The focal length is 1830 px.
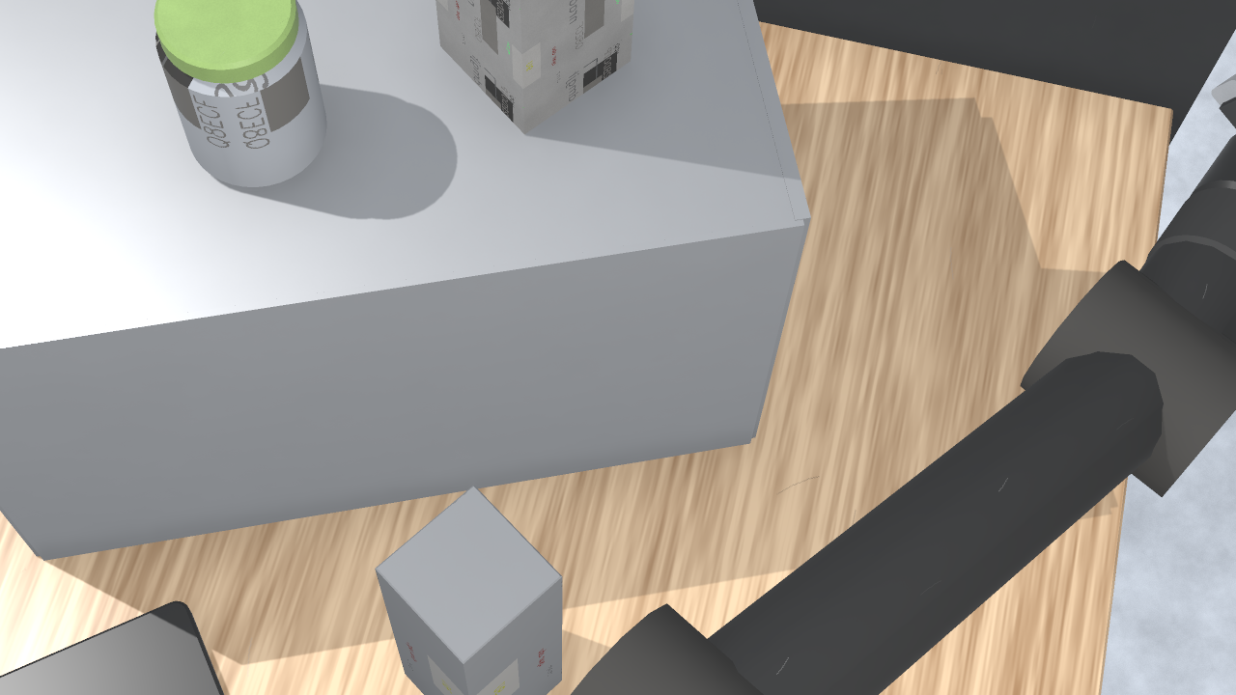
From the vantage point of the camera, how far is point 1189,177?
2.201 metres

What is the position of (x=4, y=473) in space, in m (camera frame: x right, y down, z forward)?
(-0.341, 0.070, 1.015)

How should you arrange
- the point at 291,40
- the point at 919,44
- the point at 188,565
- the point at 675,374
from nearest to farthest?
1. the point at 291,40
2. the point at 675,374
3. the point at 188,565
4. the point at 919,44

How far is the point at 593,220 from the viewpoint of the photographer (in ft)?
3.035

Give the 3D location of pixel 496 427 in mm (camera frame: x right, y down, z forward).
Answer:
(-72, 47, 1087)

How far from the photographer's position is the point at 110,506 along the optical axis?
42.70 inches

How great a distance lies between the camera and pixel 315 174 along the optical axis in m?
0.932

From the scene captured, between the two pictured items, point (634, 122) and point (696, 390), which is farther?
point (696, 390)

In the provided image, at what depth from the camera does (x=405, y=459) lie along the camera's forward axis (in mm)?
1106

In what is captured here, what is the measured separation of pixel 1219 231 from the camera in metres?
0.917

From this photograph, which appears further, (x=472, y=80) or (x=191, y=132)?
(x=472, y=80)

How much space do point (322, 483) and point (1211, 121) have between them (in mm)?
1488

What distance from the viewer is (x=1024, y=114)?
1.306 metres

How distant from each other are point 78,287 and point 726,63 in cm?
35.2

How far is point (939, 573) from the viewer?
0.763 metres

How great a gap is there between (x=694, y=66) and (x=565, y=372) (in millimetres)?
190

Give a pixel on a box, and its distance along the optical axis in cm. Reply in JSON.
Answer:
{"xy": [474, 605], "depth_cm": 92.7}

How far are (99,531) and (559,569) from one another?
28.3cm
